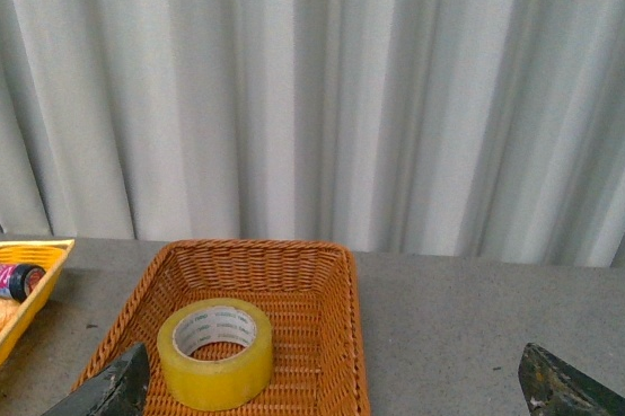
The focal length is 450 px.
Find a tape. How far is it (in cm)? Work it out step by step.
Position in the image: (209, 386)
Opposite edges: (160, 360), (272, 348)
Size in pixels = √((272 − 160)² + (360 − 348)²) = 113 px
True size ≈ 10.4 cm
Depth = focal length × true size ÷ size in pixels = 450 × 10.4 ÷ 113 = 41.4 cm
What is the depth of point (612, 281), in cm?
63.8
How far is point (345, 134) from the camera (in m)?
0.651
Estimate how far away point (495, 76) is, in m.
0.562
